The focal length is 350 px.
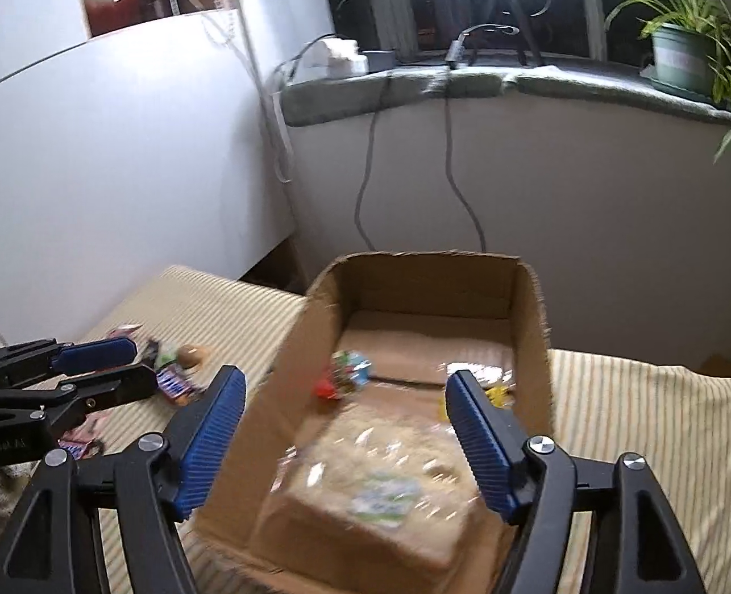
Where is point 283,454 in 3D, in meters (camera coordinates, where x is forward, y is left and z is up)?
(0.227, 0.057, -0.113)

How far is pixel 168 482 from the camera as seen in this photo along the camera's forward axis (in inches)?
2.39

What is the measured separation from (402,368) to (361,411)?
7.7 cm

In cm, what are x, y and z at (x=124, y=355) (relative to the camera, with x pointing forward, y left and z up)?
(17.7, 14.8, -3.8)

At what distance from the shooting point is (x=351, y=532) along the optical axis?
0.156 meters

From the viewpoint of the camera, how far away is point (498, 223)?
0.537 metres

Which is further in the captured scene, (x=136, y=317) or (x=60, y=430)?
(x=136, y=317)

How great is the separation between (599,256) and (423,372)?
1.345 ft

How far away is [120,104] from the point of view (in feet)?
1.188

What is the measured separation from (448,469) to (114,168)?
54.4cm

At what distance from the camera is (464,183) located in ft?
1.704

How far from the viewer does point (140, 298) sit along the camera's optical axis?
1.421 ft

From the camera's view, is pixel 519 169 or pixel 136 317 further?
pixel 519 169

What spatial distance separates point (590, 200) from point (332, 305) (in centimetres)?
41.6

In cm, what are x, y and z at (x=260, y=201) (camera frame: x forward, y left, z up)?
(67.4, 21.3, 19.5)

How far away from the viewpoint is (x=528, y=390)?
8.34 inches

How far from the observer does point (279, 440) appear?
225mm

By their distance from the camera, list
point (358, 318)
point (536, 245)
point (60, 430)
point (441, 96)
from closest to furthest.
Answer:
1. point (60, 430)
2. point (358, 318)
3. point (441, 96)
4. point (536, 245)

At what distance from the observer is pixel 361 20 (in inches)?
36.53

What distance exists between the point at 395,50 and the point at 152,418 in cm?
128.7

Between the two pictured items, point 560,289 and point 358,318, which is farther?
point 560,289

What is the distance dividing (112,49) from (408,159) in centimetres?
51.0

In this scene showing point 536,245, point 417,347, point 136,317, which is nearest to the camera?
point 417,347
